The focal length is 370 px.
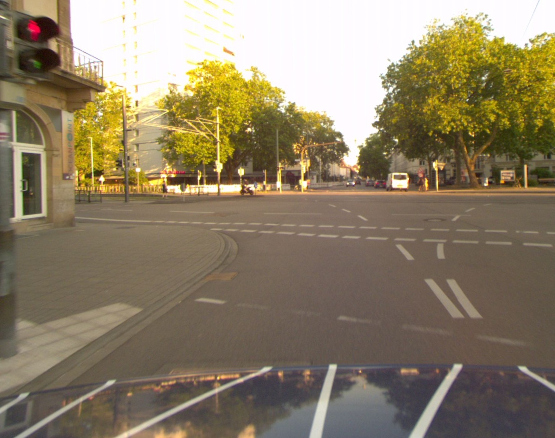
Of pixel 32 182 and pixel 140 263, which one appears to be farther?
pixel 32 182

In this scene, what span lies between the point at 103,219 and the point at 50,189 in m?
7.28

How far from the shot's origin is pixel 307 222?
44.7 ft

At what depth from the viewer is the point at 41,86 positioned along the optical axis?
340 centimetres

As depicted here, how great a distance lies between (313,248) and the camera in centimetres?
899

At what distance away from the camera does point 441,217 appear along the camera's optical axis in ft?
42.6

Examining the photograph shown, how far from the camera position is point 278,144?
5419cm

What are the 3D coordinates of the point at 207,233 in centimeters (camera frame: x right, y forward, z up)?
(-201, 1188, -41)

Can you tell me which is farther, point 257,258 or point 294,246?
point 294,246

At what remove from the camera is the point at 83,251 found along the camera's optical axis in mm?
9522

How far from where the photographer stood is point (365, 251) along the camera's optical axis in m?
8.20

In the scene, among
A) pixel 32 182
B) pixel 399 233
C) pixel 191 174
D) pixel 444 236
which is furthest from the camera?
pixel 191 174

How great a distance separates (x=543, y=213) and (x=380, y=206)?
7606 mm

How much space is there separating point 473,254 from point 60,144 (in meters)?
12.4

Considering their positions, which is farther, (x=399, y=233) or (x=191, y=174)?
(x=191, y=174)

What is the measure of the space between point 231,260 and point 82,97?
322 inches

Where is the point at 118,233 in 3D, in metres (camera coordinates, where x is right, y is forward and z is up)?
(-4.86, 12.71, -0.38)

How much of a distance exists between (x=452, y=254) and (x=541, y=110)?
36.2m

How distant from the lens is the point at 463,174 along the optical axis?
43.6 meters

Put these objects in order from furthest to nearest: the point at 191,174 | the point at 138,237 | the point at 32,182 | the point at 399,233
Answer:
the point at 191,174
the point at 32,182
the point at 138,237
the point at 399,233

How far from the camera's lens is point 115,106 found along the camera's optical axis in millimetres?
66069

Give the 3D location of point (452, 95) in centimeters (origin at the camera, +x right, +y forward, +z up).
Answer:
(2002, 3830, 1398)

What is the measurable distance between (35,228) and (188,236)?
4.60 meters
